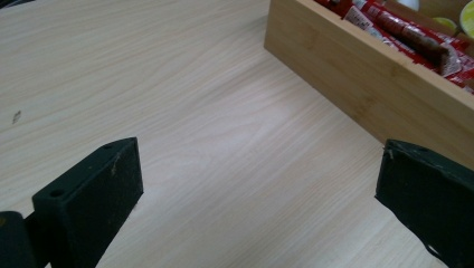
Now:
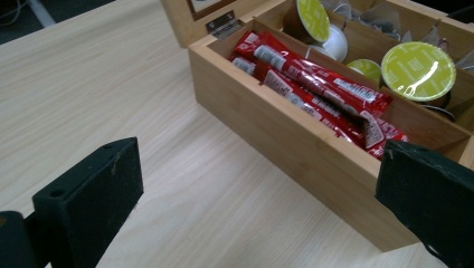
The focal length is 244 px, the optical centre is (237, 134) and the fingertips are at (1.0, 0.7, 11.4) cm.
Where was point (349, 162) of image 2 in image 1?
[427, 85]
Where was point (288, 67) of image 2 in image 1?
[369, 7]
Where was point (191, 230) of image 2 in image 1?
[259, 145]
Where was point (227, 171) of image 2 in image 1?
[290, 105]
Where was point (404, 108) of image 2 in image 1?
out of view
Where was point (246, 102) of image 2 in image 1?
[323, 37]
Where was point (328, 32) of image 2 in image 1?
out of view
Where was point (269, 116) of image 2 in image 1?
[346, 49]
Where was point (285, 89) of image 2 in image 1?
[365, 24]
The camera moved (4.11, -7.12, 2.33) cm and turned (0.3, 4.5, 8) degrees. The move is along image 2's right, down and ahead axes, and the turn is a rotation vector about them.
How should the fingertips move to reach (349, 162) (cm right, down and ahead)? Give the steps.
In image 1: (427, 85)
Lens distortion: small
Without the rotation = (427, 85) rotated by (-0.3, -4.5, -8) degrees = (390, 66)
Parallax in y = 66 - 162 = -96 px
Pixels from centre = 66 - 134 = -68 px
Depth = (focal length · move down - pixels from centre · move ahead) / parallax = (244 · (-7.12) - (-68) · 2.33) / (-96) = (-1737.28 - (-158.44)) / (-96) = -1578.84 / (-96) = 16.4 cm
Right of the camera = (x - centre x) · depth / focal length = (349 - 237) · 16.4 / 244 = 7.5 cm
Down from the camera = (y - centre y) · depth / focal length = (162 - 134) · 16.4 / 244 = 1.9 cm
From the fingertips = (right, down, depth) - fingertips = (7.5, 1.9, 16.4) - (1.0, 0.7, 11.4) = (6.5, 1.2, 5.0) cm
Between the fingers? no
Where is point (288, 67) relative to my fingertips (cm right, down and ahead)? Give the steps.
In image 1: (369, 7)
Lens distortion: small
Without the rotation = (369, 7) rotated by (-0.3, -4.5, -8) degrees = (327, -2)
Parallax in y = -2 - 67 = -69 px
Pixels from centre = -2 - 134 = -136 px
Depth = (focal length · move down - pixels from centre · move ahead) / parallax = (244 · (-7.12) - (-136) · 2.33) / (-69) = (-1737.28 - (-316.88)) / (-69) = -1420.4 / (-69) = 20.6 cm
Right of the camera = (x - centre x) · depth / focal length = (288 - 237) · 20.6 / 244 = 4.3 cm
Down from the camera = (y - centre y) · depth / focal length = (67 - 134) · 20.6 / 244 = -5.7 cm
From the fingertips = (right, down, depth) - fingertips = (4.3, -5.7, 20.6) - (1.0, 0.7, 11.4) = (3.3, -6.4, 9.2) cm
Between the fingers? no
